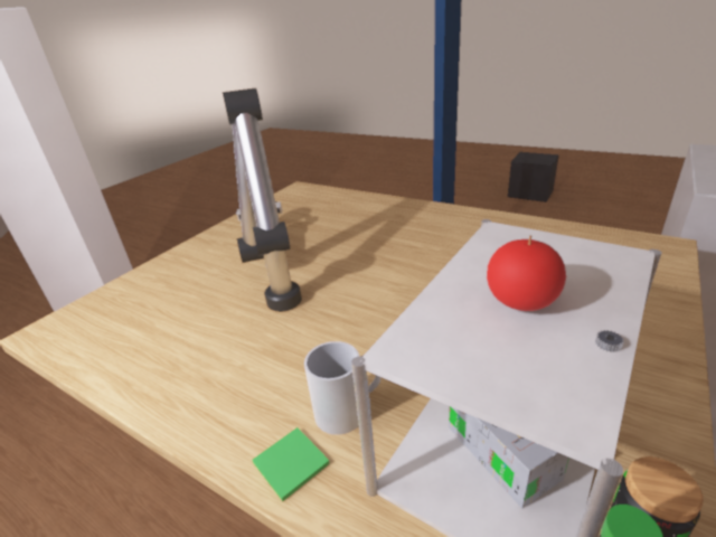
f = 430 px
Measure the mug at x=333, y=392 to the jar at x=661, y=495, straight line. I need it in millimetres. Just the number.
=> 363
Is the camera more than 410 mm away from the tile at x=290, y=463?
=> yes
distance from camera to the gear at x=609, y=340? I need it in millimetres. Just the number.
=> 412
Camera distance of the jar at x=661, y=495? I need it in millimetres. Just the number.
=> 409
